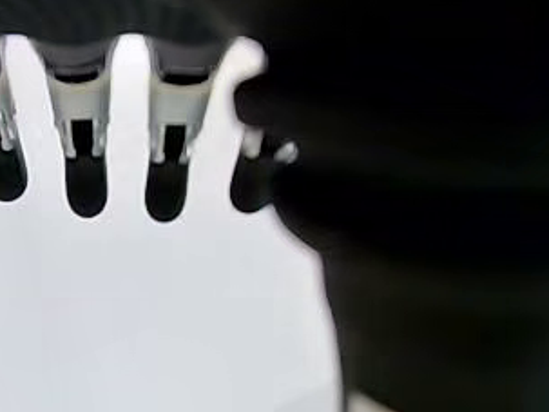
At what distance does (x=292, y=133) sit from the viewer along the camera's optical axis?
2.65 inches

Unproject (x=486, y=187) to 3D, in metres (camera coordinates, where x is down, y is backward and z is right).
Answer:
(-0.001, -0.059, 0.019)

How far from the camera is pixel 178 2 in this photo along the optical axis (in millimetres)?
74

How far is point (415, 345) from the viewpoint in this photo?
0.208ft

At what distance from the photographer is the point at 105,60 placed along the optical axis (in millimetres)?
141

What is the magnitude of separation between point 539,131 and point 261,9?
0.028 meters

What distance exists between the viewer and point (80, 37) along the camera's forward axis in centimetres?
8.4

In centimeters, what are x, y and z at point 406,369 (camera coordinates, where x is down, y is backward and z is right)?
(1.8, -6.5, 1.5)

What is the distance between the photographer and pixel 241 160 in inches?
5.67

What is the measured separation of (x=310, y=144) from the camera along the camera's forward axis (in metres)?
0.065

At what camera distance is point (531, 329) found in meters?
0.060

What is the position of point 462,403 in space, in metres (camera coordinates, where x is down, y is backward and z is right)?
(0.022, -0.065, 0.021)

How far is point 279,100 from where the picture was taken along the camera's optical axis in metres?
0.066

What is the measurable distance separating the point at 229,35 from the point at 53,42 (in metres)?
0.028
